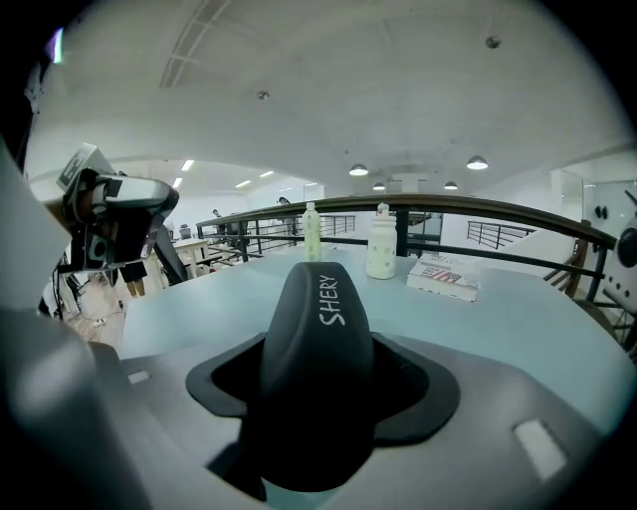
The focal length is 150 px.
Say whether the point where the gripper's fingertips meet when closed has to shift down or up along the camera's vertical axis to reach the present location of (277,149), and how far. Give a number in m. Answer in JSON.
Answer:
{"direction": "up", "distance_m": 2.866}

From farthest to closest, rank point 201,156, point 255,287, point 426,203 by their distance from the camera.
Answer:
1. point 201,156
2. point 426,203
3. point 255,287

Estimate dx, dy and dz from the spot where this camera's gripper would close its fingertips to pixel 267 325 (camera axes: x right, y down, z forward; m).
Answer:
(-0.078, 0.058, 0.123)

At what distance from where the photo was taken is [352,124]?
305.8 cm

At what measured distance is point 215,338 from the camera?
19.1 cm

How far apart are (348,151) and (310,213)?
5217 mm

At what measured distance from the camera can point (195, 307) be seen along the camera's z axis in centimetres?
26.9

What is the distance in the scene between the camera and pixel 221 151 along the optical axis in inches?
96.96

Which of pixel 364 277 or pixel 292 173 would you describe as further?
pixel 292 173

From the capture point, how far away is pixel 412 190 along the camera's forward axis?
545.7 centimetres

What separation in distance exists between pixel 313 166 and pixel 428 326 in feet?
17.649

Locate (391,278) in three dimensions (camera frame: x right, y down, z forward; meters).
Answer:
(0.202, 0.057, 0.387)

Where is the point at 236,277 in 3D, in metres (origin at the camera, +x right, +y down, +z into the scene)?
(-0.259, 0.062, 0.438)

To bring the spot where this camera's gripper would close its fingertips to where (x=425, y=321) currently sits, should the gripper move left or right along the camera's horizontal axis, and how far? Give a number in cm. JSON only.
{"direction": "right", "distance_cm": 18.4}

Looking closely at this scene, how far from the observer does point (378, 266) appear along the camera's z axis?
0.381 metres

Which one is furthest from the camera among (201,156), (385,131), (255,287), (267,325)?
(385,131)

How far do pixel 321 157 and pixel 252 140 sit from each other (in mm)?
2386

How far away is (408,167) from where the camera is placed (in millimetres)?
4992

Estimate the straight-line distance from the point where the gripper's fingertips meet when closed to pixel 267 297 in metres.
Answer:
0.246

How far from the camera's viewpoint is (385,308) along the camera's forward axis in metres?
0.258

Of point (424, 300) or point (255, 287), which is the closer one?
point (424, 300)

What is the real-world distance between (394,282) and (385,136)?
5.131 metres

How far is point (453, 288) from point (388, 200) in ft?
1.623

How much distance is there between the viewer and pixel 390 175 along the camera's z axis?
5.748 m

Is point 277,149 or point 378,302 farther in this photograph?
point 277,149

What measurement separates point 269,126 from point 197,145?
1.631 metres

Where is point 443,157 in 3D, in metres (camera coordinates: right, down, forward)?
(4.364, -3.496, 3.744)
